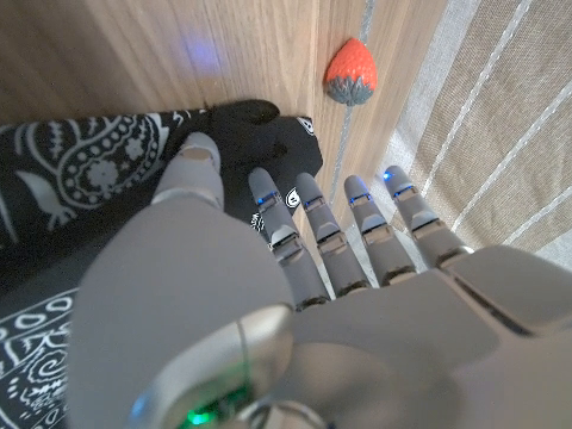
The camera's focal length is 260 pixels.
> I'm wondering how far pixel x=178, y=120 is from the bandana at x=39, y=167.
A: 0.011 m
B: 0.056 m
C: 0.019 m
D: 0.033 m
B: 0.056 m
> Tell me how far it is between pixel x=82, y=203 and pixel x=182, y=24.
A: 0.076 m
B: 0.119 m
A: 0.076 m
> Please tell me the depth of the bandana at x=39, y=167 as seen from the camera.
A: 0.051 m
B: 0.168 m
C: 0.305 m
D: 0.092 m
D: 0.092 m
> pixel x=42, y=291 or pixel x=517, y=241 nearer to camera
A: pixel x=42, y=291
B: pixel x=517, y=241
A: pixel x=42, y=291
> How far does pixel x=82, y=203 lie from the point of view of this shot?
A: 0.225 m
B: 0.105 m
B: 0.105 m
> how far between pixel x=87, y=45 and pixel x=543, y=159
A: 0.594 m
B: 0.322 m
A: 0.594 m
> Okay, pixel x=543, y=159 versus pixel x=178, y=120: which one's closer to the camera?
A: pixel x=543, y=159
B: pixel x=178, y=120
B: pixel x=178, y=120
